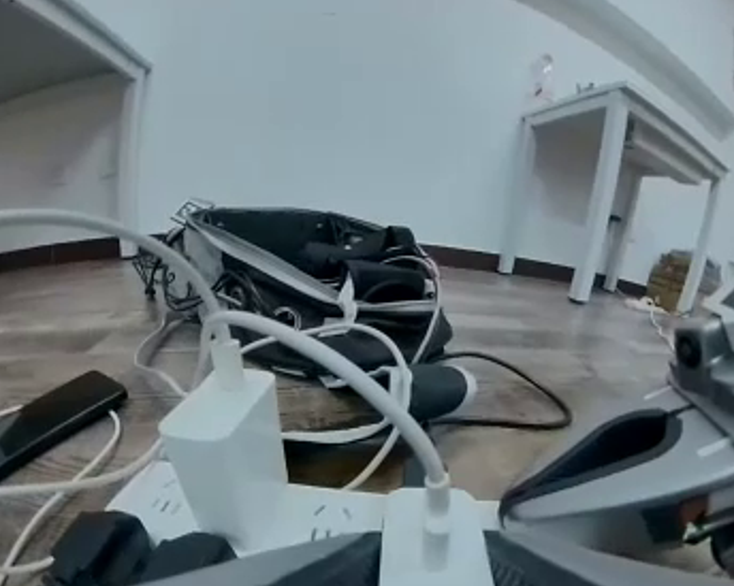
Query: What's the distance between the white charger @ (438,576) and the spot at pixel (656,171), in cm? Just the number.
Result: 188.1
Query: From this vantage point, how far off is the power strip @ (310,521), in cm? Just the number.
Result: 13.2
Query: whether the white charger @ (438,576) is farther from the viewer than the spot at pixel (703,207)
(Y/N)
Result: N.
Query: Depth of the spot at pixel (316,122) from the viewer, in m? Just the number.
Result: 1.291
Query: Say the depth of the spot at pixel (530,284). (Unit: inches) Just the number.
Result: 49.0
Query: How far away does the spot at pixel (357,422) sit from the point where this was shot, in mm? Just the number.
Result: 256
